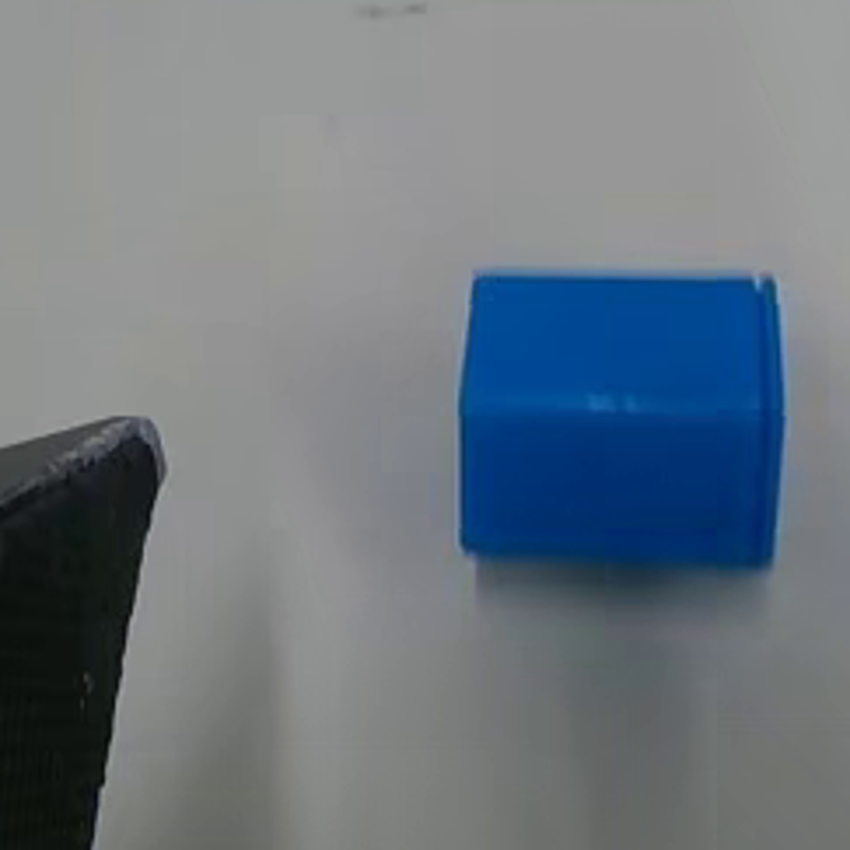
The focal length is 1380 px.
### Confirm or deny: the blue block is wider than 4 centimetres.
no

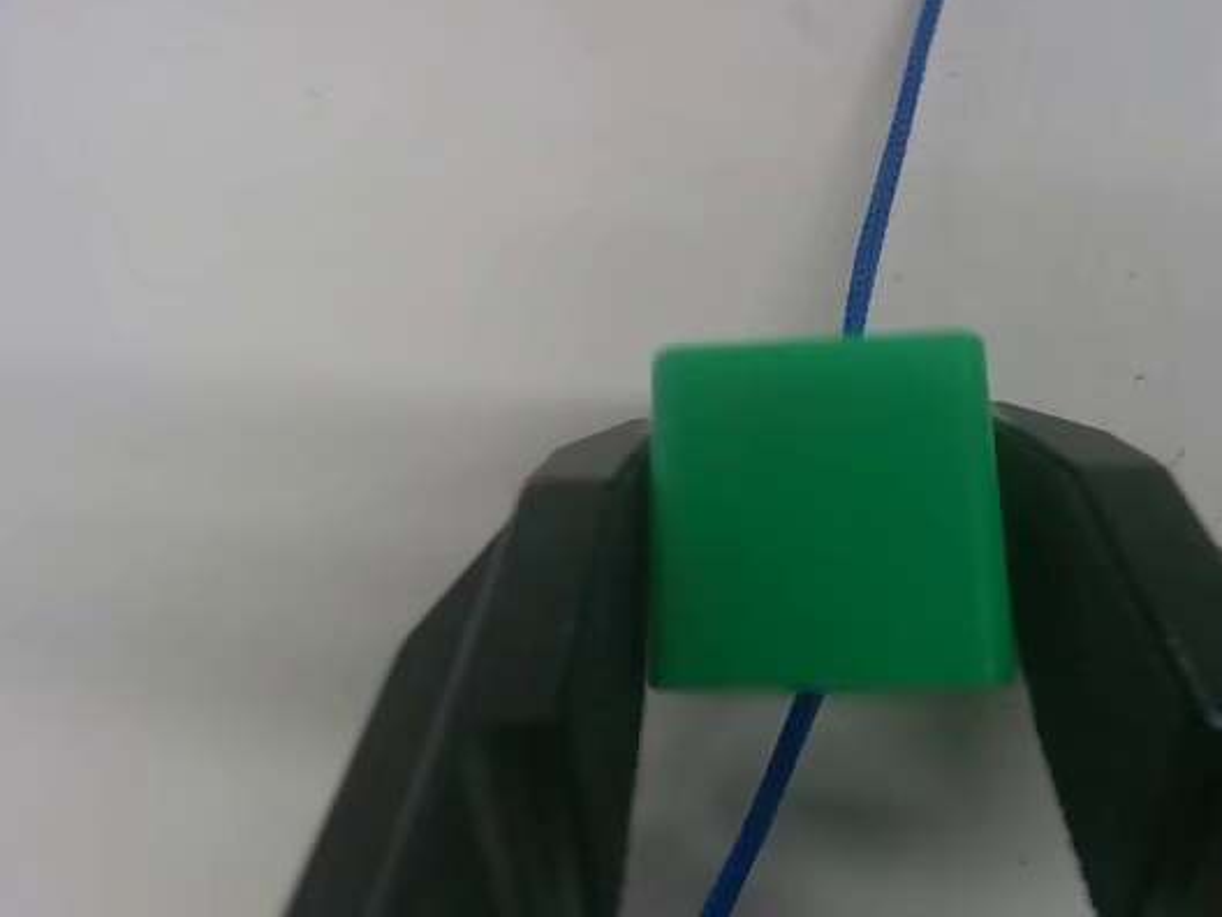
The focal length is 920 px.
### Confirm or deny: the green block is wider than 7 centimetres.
no

